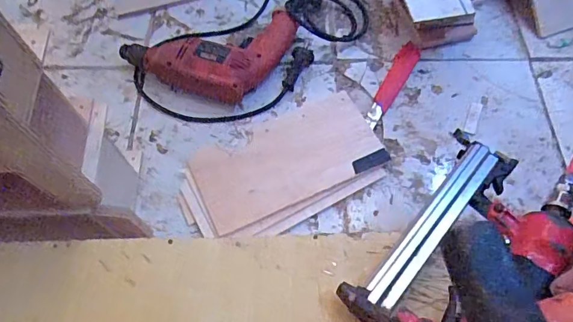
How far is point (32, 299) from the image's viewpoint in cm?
38.9

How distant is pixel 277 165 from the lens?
572 millimetres

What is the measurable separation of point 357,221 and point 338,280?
6.85 inches

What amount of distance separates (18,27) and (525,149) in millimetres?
816

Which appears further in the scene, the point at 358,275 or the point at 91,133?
the point at 91,133

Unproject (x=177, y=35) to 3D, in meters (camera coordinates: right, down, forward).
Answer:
(-0.177, -0.205, 0.706)

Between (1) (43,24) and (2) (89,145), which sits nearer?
(2) (89,145)

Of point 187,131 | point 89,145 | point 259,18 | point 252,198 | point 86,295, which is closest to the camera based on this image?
point 86,295

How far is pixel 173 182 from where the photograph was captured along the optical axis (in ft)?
1.92

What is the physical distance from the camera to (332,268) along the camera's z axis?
396 mm

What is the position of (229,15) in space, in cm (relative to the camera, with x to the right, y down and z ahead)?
(-9.5, -24.2, 72.1)

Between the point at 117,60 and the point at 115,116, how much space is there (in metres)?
0.10

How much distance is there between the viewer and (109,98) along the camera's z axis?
0.66 meters

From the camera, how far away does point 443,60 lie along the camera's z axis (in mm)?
667

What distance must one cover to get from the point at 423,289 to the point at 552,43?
1.687 feet

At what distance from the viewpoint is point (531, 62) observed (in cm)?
66.9

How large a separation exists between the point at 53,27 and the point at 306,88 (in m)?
0.44

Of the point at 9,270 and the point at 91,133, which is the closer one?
the point at 9,270

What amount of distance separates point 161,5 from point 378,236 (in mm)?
558

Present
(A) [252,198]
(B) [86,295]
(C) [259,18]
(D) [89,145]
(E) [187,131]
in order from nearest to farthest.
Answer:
1. (B) [86,295]
2. (D) [89,145]
3. (A) [252,198]
4. (E) [187,131]
5. (C) [259,18]

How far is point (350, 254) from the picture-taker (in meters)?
0.40

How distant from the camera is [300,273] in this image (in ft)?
1.30

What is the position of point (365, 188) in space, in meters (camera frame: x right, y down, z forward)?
(0.104, 0.036, 0.571)
